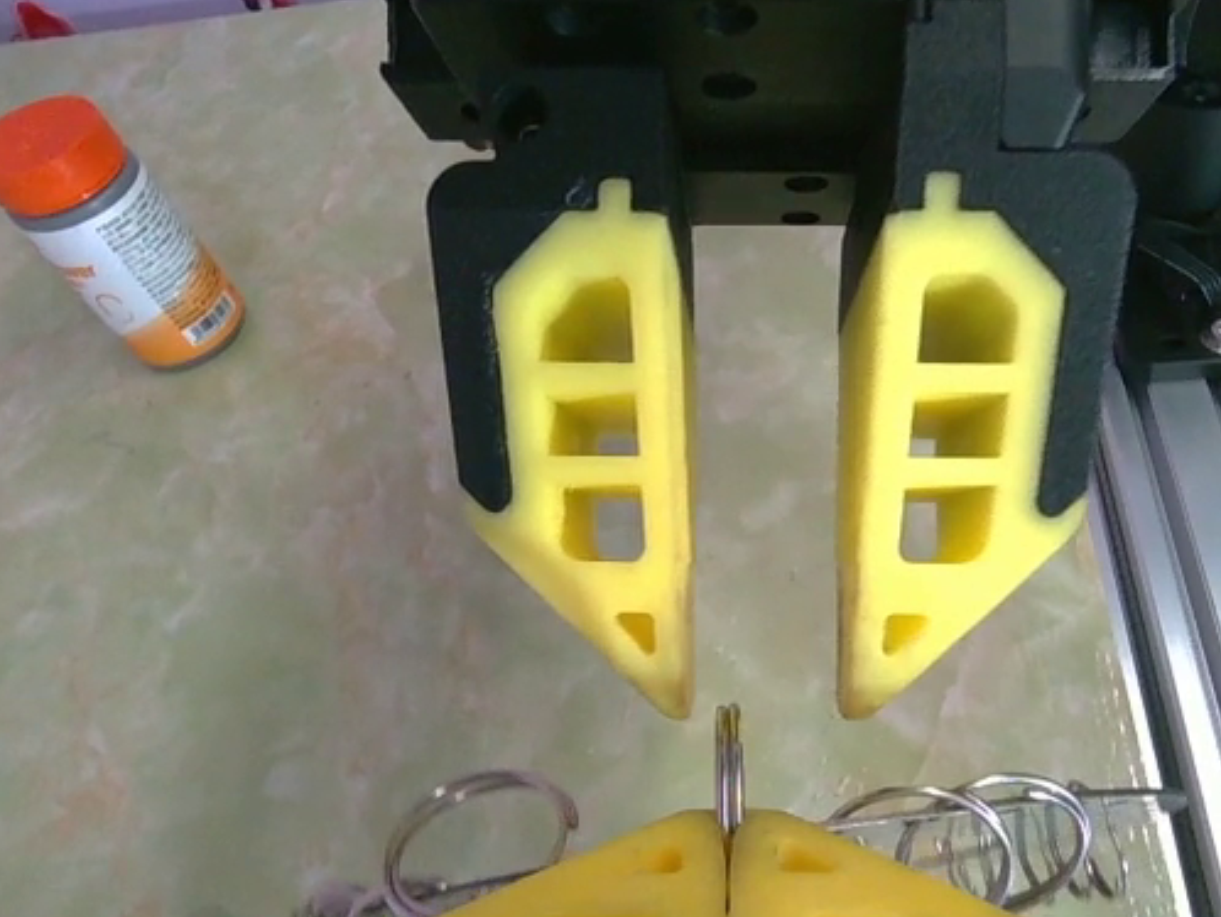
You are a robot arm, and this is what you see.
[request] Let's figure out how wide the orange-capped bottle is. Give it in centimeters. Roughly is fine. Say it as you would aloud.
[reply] Five centimetres
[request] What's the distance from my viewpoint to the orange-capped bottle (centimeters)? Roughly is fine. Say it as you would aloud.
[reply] Thirty-eight centimetres
